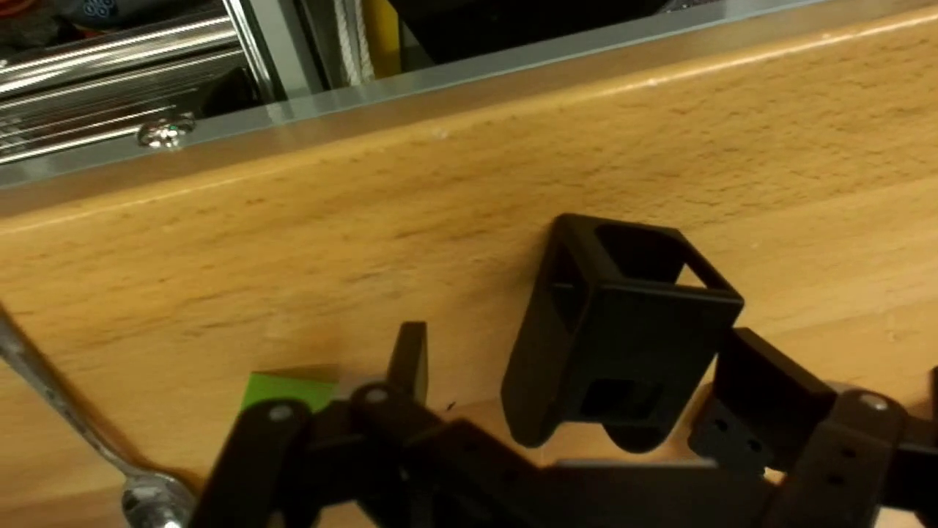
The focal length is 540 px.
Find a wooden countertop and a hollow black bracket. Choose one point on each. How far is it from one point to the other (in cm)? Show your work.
Wooden countertop: at (293, 279), depth ≈ 17.6 cm
Hollow black bracket: at (645, 337), depth ≈ 14.9 cm
Offset across the image ≈ 10.7 cm
Depth offset = 17.6 − 14.9 = 2.7 cm
Straight-line distance = √(offset across the image² + depth offset²) = √(10.7² + 2.7²) = 11.0 cm
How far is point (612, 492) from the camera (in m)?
0.08
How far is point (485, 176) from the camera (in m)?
0.17
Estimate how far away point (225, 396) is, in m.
0.20
